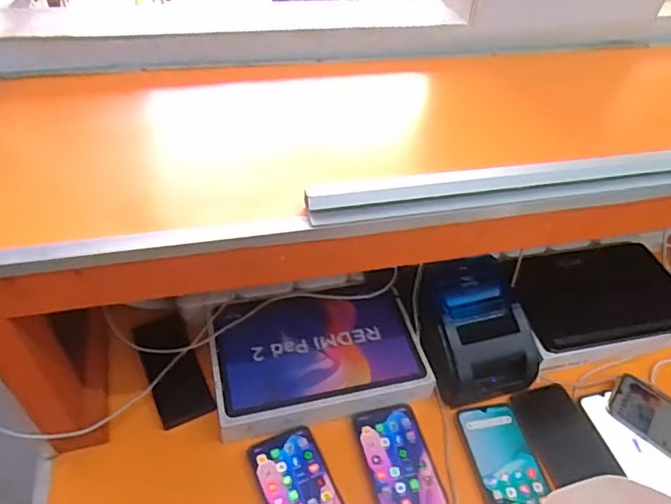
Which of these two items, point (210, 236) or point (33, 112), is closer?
point (210, 236)

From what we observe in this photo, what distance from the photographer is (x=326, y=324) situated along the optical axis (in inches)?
28.08

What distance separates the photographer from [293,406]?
2.077 feet

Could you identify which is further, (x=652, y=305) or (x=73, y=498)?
(x=652, y=305)

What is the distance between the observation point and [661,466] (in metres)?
0.64

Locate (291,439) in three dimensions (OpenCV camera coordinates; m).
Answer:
(-0.052, 0.224, 0.625)

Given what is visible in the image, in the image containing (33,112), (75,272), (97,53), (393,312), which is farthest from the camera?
(393,312)

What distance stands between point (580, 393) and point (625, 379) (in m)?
0.06

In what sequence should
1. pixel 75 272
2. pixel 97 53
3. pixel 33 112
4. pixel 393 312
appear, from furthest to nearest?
pixel 393 312 > pixel 97 53 > pixel 33 112 > pixel 75 272

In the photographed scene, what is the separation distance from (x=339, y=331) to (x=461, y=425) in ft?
0.64

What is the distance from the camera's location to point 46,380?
547 mm

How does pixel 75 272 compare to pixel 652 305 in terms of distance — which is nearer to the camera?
pixel 75 272

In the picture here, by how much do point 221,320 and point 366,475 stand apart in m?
0.27

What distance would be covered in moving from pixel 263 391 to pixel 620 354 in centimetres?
49.7

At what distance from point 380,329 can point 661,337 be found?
1.322ft

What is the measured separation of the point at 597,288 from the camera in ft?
2.69

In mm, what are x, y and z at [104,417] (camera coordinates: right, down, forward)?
(-278, 199, 632)

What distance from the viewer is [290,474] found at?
598mm

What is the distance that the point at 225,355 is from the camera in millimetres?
665

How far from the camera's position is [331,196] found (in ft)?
1.56

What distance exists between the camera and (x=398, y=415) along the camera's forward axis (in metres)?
0.66

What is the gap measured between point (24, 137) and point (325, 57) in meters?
0.36

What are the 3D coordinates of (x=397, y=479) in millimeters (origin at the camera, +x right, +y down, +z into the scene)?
(71, 261, 603)
